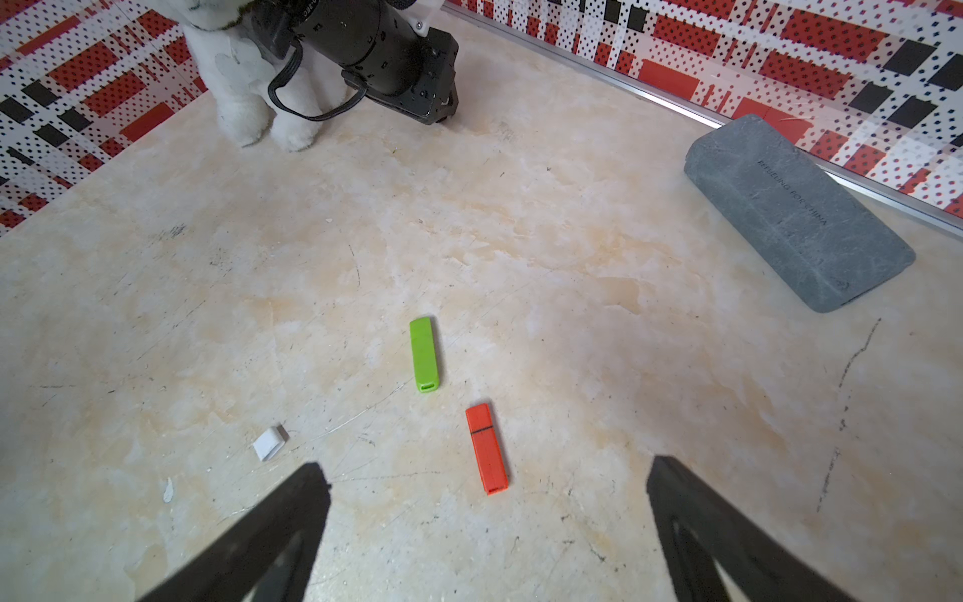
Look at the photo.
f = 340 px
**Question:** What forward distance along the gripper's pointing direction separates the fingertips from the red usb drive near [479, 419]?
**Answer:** 4.9 in

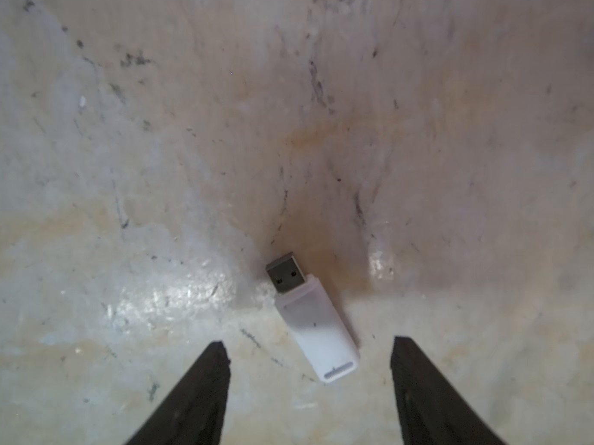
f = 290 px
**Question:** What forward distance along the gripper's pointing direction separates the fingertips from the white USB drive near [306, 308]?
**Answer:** 0.8 in

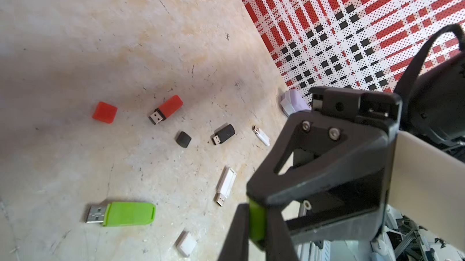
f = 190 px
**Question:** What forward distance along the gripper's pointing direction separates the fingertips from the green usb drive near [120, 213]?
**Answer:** 2.2 in

